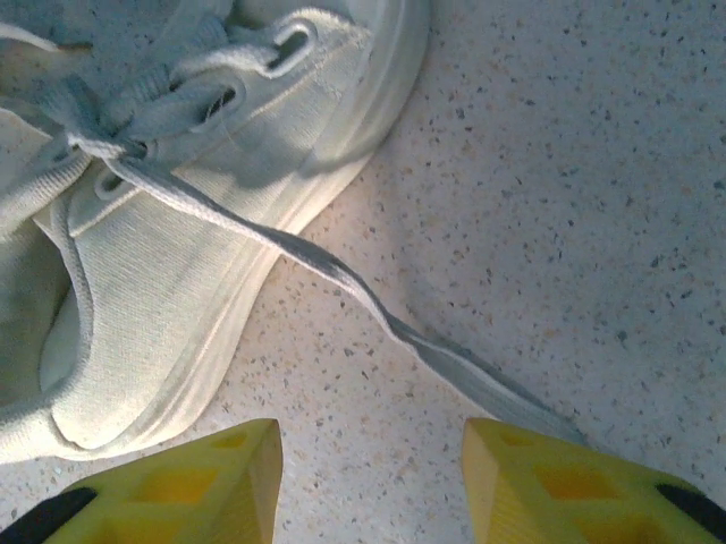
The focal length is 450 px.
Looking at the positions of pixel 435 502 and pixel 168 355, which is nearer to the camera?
pixel 168 355

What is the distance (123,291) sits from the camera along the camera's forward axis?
0.138 metres

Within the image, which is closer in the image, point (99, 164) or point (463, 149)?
point (99, 164)

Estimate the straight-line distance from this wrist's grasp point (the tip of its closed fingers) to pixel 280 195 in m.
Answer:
0.097

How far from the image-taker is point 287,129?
151 mm

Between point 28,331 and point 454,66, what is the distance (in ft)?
0.664

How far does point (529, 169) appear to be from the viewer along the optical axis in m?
0.182

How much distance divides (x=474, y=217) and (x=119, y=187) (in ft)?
0.432

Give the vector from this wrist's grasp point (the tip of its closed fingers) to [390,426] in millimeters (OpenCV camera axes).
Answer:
(10, 30, 98)

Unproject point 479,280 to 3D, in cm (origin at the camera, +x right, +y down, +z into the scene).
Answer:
(4.8, 0.2, 18.5)

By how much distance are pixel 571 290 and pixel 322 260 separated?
10.0 centimetres

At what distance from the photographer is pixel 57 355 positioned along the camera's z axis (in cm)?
18.1

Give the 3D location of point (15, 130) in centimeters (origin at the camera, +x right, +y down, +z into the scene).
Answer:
(-19.0, -8.0, 23.9)

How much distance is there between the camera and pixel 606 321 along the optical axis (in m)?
0.174

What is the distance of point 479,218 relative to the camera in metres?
0.186

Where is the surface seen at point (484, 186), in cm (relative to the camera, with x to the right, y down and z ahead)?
(5.0, -3.8, 18.6)

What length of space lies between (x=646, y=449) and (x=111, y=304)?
199mm

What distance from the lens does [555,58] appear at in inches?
7.14

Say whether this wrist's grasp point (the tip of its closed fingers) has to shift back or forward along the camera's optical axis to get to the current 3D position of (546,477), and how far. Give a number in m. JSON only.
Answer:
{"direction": "back", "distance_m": 0.022}

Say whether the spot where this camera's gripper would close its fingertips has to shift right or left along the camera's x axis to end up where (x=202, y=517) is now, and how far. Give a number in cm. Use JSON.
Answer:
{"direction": "left", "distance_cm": 2.3}

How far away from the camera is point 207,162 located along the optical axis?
0.144 m

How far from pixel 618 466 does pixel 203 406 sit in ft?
0.584

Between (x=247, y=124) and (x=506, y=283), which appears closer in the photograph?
(x=247, y=124)

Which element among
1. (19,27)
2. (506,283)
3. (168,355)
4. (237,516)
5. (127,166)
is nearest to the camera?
(237,516)

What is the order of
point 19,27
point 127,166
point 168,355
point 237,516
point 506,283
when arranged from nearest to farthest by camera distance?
point 237,516, point 127,166, point 168,355, point 506,283, point 19,27

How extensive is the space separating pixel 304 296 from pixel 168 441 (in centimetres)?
9.8

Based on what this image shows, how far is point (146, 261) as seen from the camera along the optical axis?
0.140m
